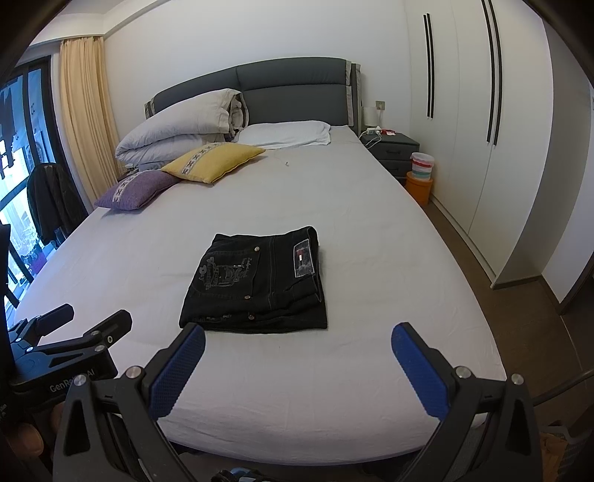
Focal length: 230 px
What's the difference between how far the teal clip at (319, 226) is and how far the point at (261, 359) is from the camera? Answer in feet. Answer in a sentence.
I don't see a teal clip.
Where in the image do you see a striped tub, and how far from the camera (in feet)?
(422, 163), 5.1 ft
Point to the orange container, then give the depth in feet.
(418, 189), 5.5 ft
